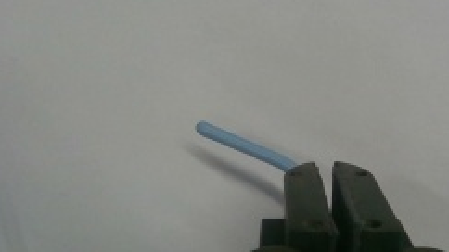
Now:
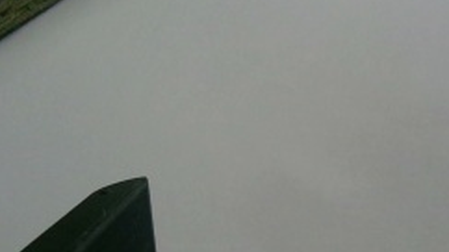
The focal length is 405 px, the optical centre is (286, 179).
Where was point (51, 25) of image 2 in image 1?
out of view
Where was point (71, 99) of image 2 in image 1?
out of view
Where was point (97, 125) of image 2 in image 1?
out of view
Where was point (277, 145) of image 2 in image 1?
out of view
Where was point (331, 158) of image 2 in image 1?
out of view
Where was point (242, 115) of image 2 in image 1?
out of view
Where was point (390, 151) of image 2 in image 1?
out of view
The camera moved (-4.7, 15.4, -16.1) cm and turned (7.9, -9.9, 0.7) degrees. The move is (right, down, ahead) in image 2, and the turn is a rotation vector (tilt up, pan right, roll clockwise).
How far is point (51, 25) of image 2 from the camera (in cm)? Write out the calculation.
Same point in image 1: out of view, so can't triangulate
Depth ≈ 35.0 cm
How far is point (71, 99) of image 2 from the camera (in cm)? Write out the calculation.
Same point in image 1: out of view, so can't triangulate
Depth ≈ 29.5 cm
